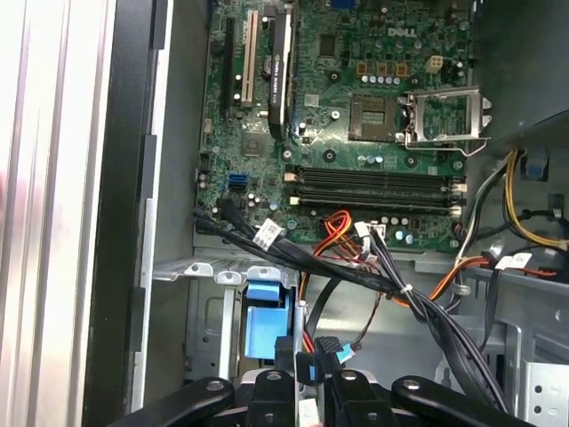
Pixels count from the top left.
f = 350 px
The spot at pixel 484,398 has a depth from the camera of 8.3 inches.
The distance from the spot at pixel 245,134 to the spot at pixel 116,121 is 6.6 inches.
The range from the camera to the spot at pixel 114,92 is 6.8 inches.
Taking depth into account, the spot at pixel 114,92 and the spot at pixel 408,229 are 10.1 inches apart.
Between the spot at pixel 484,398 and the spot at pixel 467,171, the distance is 7.9 inches.
